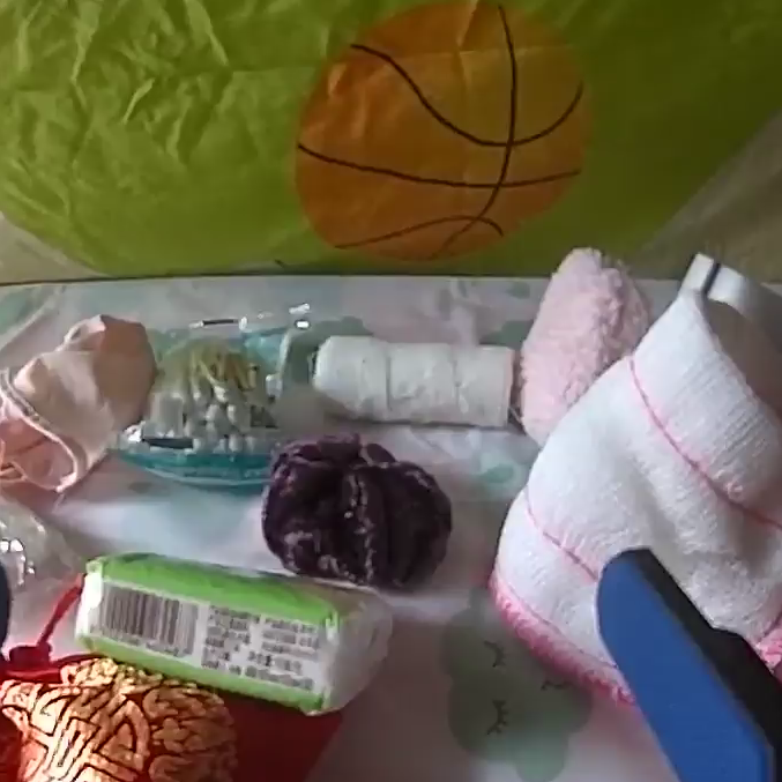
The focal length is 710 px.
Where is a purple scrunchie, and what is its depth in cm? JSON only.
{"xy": [357, 508], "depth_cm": 20.3}
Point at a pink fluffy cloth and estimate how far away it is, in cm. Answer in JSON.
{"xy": [576, 339], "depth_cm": 22.5}
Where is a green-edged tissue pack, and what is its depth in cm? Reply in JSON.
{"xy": [236, 630], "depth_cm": 15.2}
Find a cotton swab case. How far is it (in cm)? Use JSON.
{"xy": [207, 416], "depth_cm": 25.8}
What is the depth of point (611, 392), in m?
0.180
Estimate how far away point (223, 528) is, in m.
0.241
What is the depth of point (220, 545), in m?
0.234
